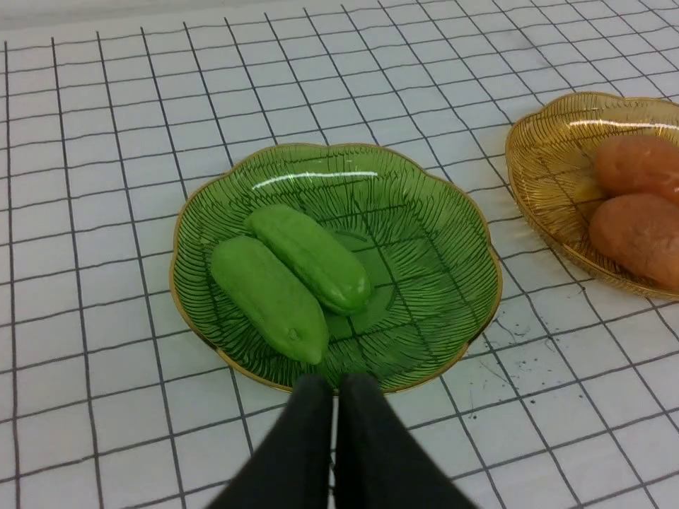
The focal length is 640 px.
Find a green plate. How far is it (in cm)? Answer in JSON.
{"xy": [401, 216], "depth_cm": 55.6}
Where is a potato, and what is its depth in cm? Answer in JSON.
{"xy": [646, 234], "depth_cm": 49.8}
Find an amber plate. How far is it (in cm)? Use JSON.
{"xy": [555, 136], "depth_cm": 61.5}
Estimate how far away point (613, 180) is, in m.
0.57
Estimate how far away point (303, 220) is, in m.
0.49
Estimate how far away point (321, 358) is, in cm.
43.3
